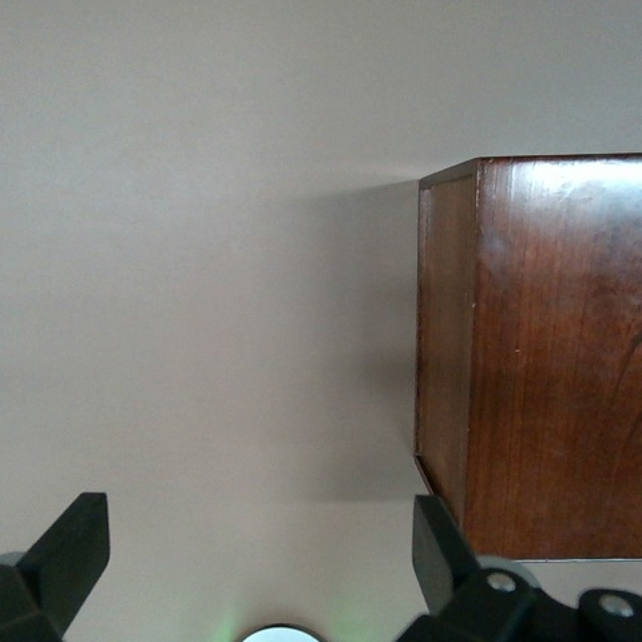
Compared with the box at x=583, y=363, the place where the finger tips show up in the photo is lower.
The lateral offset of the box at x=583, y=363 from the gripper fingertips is 24.6 cm to the right.
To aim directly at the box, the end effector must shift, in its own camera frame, up.
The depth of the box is 41.8 cm.
